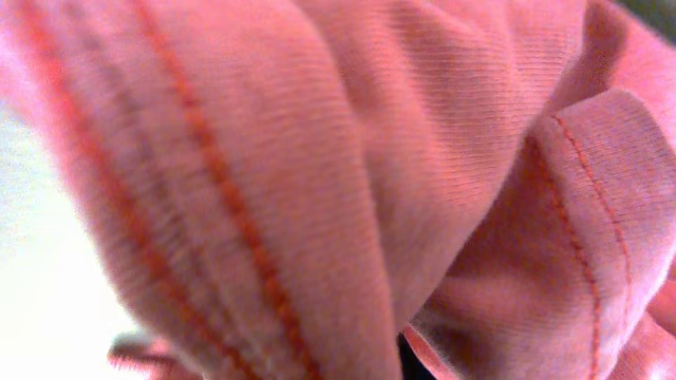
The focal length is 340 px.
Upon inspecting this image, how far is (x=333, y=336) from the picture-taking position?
0.061m

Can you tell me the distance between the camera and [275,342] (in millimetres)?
59
